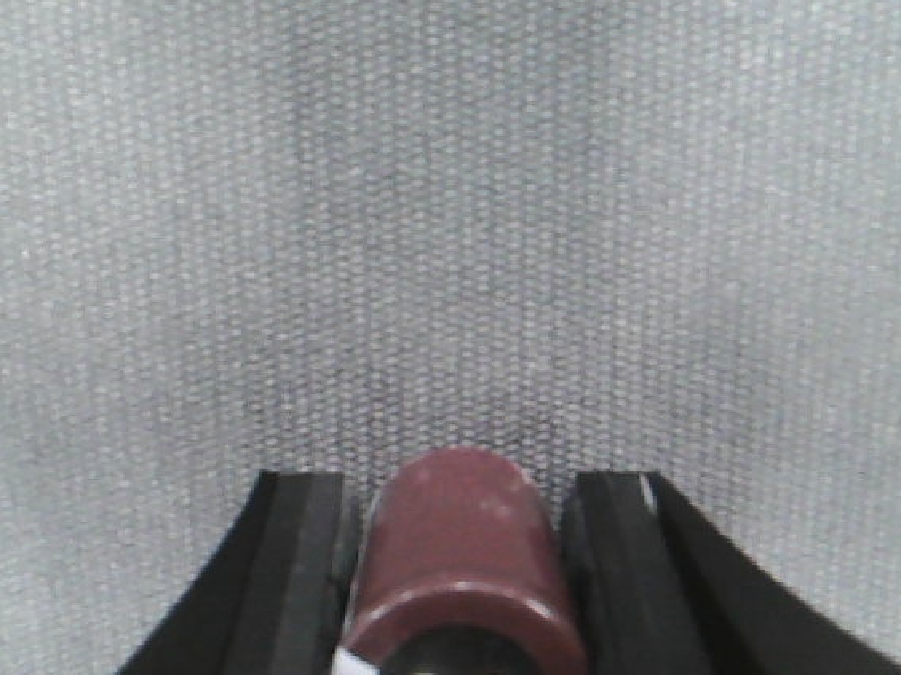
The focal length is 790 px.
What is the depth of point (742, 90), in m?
0.123
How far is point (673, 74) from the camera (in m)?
0.123
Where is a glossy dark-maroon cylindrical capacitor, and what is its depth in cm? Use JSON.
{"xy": [460, 637], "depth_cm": 8.4}
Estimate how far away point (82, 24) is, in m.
0.122
